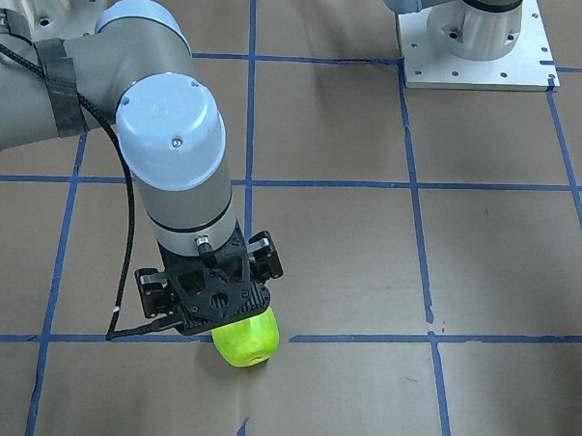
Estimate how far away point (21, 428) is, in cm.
78.4
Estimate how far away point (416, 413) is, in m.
0.815
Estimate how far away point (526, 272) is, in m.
0.918
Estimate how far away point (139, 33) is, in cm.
55.3
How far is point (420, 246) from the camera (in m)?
0.933
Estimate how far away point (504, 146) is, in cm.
103.1
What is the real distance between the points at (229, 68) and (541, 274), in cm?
57.4
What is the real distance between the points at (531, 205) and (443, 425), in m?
0.360
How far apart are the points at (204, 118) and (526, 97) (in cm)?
75.6
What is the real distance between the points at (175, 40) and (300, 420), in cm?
46.5
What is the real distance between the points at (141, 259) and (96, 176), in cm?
15.6
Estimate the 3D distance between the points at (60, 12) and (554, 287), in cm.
85.6
